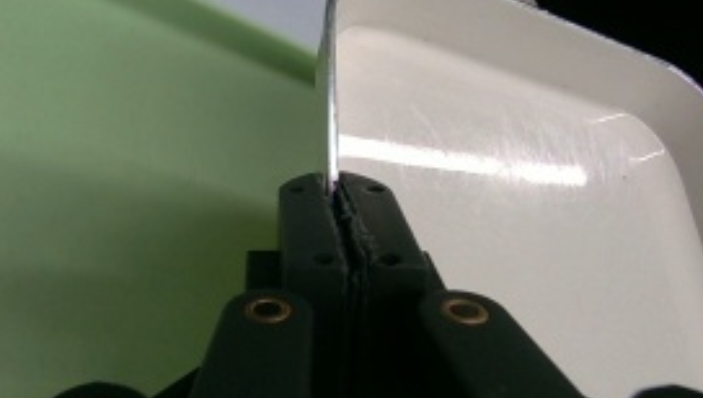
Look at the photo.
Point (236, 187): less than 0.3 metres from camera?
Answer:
Yes
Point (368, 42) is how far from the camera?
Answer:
0.159 metres
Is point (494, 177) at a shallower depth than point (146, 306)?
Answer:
No
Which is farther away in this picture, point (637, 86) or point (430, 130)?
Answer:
Point (637, 86)
